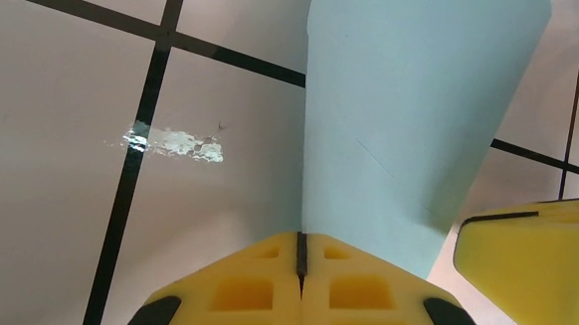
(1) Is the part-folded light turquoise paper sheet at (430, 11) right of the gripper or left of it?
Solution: right
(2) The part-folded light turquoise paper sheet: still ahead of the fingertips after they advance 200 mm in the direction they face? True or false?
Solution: false
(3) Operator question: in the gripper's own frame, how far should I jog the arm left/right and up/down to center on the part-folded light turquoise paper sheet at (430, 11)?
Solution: 46 mm right / 42 mm up
